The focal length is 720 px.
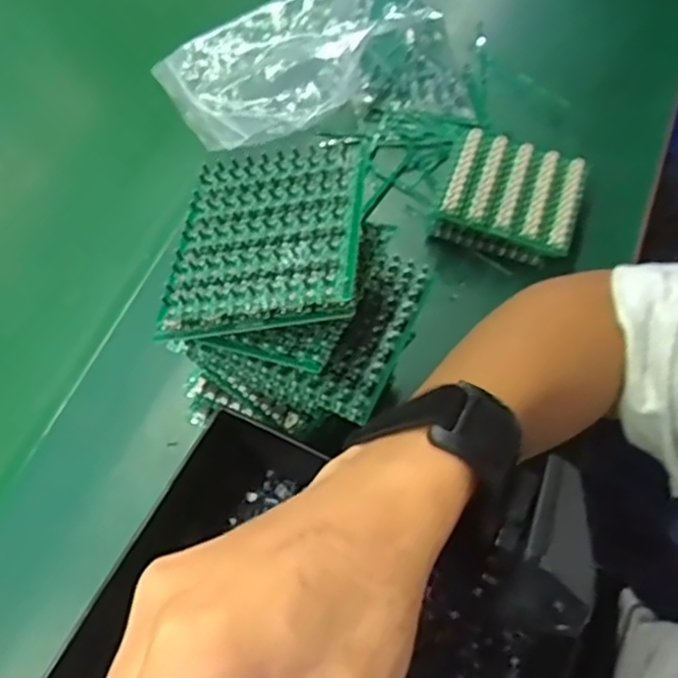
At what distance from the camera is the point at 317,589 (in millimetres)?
198

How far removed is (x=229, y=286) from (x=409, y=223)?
24.2cm

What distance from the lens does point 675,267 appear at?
1.208 ft

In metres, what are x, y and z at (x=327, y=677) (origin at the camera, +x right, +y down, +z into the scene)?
(-0.003, 0.092, 0.194)

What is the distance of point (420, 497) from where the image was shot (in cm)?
22.9

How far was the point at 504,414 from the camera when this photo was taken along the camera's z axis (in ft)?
0.860

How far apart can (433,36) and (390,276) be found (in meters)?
0.302

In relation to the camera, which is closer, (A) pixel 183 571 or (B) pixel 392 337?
(A) pixel 183 571

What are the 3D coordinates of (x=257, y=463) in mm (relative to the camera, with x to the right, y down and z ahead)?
(-42, 65, 373)

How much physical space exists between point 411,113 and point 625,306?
27.2 centimetres

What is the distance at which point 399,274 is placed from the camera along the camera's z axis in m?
0.347

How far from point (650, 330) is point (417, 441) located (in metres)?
0.159

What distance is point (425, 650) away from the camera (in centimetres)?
32.7

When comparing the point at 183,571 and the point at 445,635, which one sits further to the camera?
the point at 445,635

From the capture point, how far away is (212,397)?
0.377m

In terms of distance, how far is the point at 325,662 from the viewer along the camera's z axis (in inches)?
7.65

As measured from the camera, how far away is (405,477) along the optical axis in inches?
9.13

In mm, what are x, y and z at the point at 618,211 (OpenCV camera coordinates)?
(233, -107, 598)

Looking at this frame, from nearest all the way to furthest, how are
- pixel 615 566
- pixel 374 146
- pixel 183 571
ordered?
pixel 183 571 → pixel 374 146 → pixel 615 566

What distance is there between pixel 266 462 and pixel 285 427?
0.039 m

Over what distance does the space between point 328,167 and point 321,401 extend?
0.102m

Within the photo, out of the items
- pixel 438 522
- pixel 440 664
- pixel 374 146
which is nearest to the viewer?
pixel 438 522
